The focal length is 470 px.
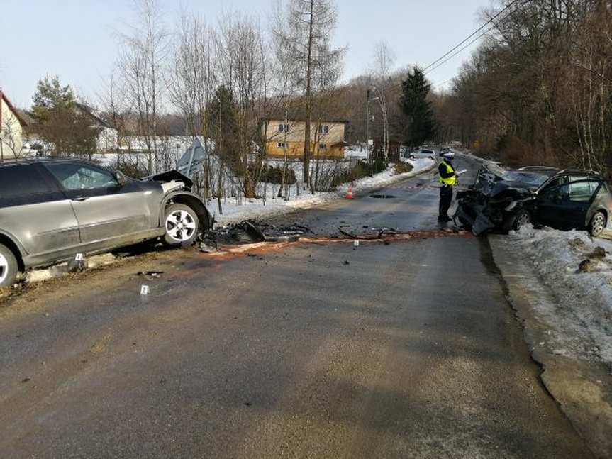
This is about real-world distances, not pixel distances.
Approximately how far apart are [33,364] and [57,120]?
22.5m

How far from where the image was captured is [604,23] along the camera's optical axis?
666 inches

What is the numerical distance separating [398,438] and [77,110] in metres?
24.2

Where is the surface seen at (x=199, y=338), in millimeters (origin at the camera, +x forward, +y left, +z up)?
(4535, 1028, -1049)

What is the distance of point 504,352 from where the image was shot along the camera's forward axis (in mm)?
4359

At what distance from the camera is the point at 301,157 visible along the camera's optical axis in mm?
25562

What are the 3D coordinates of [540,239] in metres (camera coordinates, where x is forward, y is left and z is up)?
(9.30, -4.64, -0.20)

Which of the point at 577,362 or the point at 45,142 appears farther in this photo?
the point at 45,142

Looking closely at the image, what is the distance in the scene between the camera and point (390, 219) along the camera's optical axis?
13.7m

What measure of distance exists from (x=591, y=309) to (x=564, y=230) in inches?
252

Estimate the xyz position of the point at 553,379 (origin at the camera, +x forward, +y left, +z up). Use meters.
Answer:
(3.85, -2.03, -1.23)

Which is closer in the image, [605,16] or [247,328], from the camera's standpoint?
[247,328]

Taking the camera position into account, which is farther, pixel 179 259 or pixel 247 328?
pixel 179 259

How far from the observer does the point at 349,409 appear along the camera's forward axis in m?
3.33

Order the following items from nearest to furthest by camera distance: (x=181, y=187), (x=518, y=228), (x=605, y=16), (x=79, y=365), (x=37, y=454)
(x=37, y=454) < (x=79, y=365) < (x=181, y=187) < (x=518, y=228) < (x=605, y=16)

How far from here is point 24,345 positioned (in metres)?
4.37

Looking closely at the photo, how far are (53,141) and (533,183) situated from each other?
20139 mm

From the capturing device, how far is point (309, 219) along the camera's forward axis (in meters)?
13.8

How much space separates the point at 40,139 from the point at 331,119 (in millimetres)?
14665

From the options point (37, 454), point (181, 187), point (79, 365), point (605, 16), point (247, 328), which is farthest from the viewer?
point (605, 16)

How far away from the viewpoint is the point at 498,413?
332 centimetres

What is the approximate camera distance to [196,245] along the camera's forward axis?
8625 mm

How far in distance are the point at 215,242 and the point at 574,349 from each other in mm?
6232
